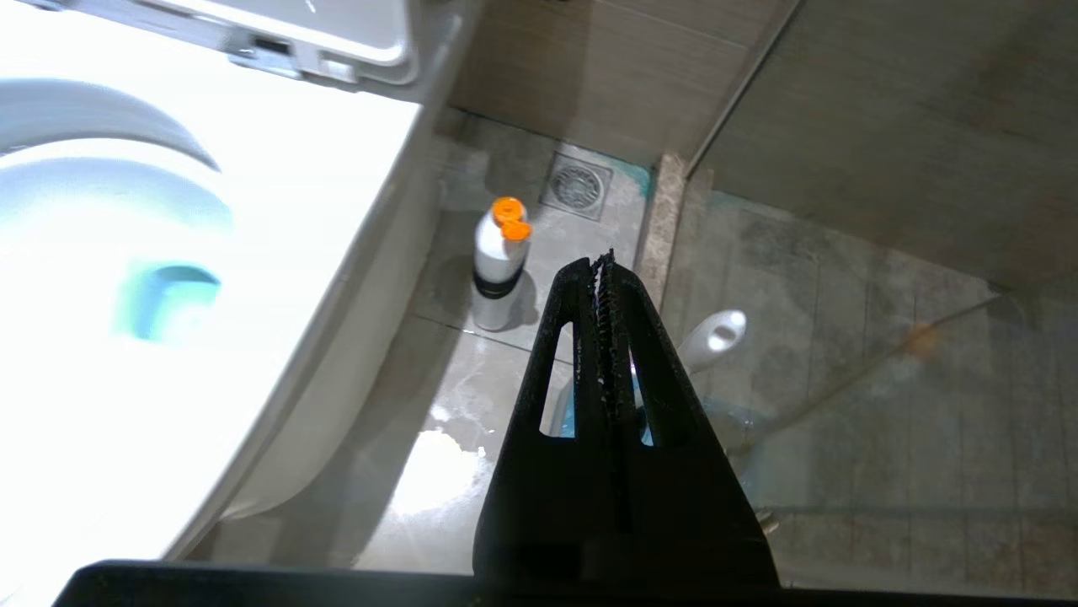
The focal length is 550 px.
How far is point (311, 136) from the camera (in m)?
0.385
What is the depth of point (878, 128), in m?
0.679
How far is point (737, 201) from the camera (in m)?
0.871
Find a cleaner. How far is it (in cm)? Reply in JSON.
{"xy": [503, 230], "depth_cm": 55.0}
